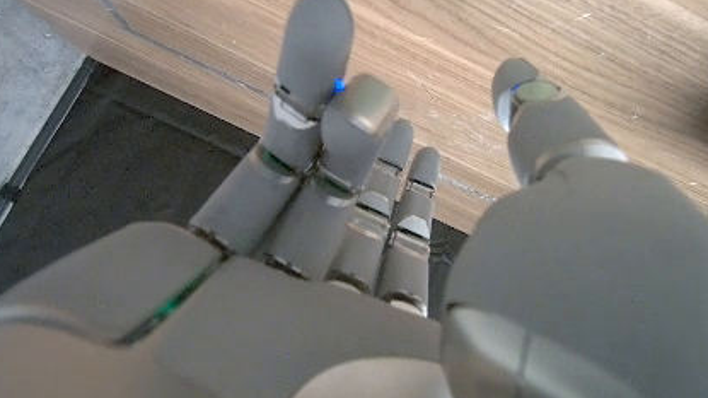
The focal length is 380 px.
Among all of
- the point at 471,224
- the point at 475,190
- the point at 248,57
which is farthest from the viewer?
the point at 471,224

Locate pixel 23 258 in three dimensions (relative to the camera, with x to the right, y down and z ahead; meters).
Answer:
(-0.577, 0.096, 0.711)

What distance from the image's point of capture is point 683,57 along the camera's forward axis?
0.18 metres

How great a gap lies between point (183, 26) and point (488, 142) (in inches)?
13.62

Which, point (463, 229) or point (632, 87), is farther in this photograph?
point (463, 229)

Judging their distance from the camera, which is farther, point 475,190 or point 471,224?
point 471,224

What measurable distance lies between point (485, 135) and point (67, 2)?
0.55 metres

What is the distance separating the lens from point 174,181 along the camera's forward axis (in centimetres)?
73.3

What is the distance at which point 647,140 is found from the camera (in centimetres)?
25.5

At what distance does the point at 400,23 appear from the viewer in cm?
25.8

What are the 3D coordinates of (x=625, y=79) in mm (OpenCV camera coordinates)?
(161, -65, 214)

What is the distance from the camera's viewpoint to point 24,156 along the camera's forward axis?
2.431 ft

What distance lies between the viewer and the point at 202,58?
0.49 m

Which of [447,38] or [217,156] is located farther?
[217,156]

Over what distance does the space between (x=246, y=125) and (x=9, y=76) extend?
14.61 inches

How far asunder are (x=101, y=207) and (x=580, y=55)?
0.79 meters

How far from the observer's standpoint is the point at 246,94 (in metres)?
0.54

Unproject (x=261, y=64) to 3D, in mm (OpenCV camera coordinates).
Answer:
(-100, -138, 425)

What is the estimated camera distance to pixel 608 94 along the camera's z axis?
0.23 metres

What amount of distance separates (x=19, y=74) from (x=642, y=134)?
872 millimetres

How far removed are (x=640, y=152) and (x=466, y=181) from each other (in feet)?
0.74

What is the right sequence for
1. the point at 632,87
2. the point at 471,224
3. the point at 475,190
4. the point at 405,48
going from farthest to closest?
the point at 471,224
the point at 475,190
the point at 405,48
the point at 632,87

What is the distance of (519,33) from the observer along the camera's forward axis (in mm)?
217
